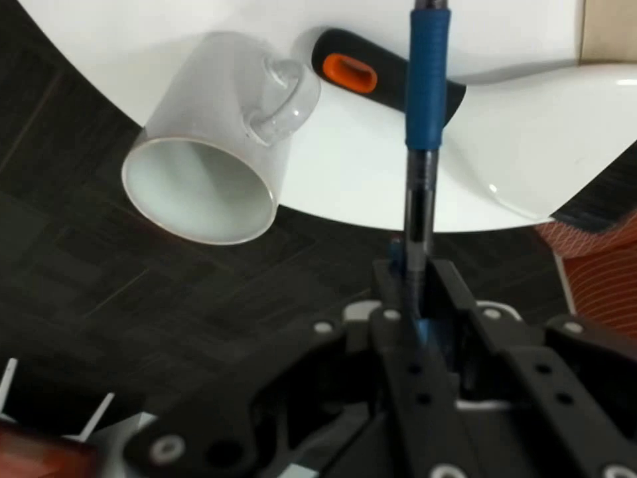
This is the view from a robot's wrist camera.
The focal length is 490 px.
Prompt: How wide should I open the fingers to get around the mug? In centimeters, please.
Response: In reality, the mug is 8.3 centimetres wide.

Prompt: Tell me the distance between the pen at x=425, y=87 and the mug at x=219, y=93. In centimeters, please.
Response: The distance of the pen from the mug is about 17.3 centimetres.

Prompt: Give an estimate of the overall length of the mug. In centimeters, please.
Response: Tip to tip, the mug measures about 13.9 centimetres.

